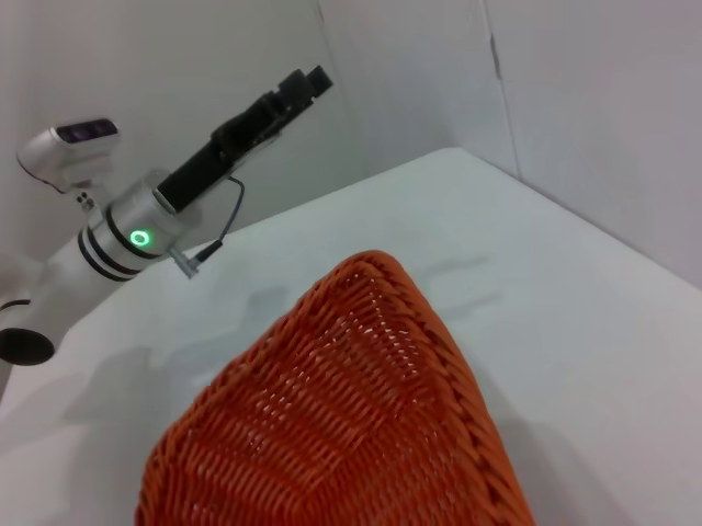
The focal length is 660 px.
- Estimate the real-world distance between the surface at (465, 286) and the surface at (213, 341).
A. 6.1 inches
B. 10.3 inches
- B
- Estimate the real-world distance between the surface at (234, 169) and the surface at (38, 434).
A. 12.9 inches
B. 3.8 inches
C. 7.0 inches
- A
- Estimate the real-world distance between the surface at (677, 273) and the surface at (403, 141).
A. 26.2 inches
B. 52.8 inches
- A
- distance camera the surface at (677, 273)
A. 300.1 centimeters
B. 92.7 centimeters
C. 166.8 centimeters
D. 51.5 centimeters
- D
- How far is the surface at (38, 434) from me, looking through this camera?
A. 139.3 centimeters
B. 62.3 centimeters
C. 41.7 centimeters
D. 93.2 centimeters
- B
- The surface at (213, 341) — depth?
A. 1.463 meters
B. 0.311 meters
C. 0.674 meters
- C
